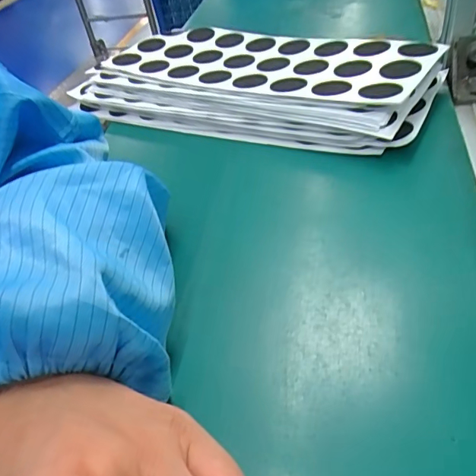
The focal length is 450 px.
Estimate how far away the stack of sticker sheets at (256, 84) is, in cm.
40.2
